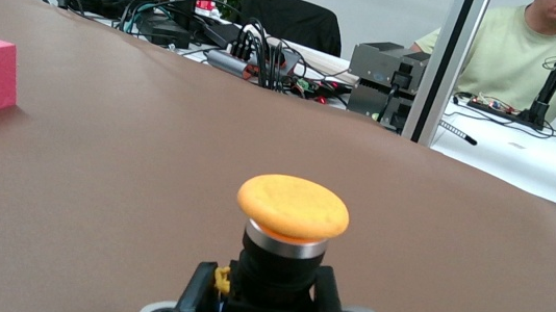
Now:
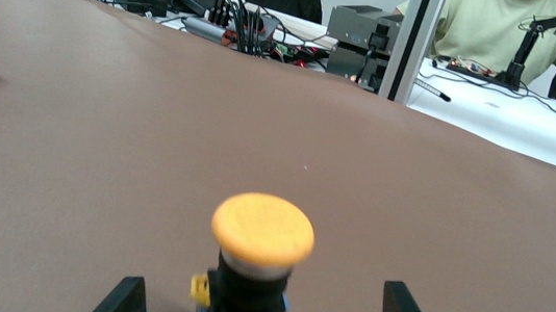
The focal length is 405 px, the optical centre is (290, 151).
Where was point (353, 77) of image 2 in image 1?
[375, 115]
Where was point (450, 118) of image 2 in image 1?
[475, 161]
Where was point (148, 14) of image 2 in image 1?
[171, 46]
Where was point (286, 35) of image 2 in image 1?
[307, 70]
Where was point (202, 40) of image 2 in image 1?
[223, 73]
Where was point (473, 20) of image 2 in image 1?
[493, 55]
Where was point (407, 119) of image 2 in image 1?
[430, 161]
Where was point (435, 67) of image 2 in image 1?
[456, 103]
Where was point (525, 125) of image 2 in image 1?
[552, 168]
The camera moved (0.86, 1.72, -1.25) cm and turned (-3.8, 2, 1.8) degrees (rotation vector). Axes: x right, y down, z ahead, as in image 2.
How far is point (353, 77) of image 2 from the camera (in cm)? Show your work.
In image 1: (375, 115)
Lens distortion: small
Without the rotation = (375, 115) rotated by (3.8, -2, -1.8) degrees = (359, 86)
Shift in y = 86 - 77 = 9 px, too small to triangulate
Depth by eye ≈ 69.1 cm
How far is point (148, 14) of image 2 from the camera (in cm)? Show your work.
In image 1: (171, 46)
Lens distortion: small
Without the rotation = (171, 46) rotated by (3.8, -2, -1.8) degrees = (149, 20)
Shift in y = 20 - 14 = 6 px, too small to triangulate
Depth by eye ≈ 80.7 cm
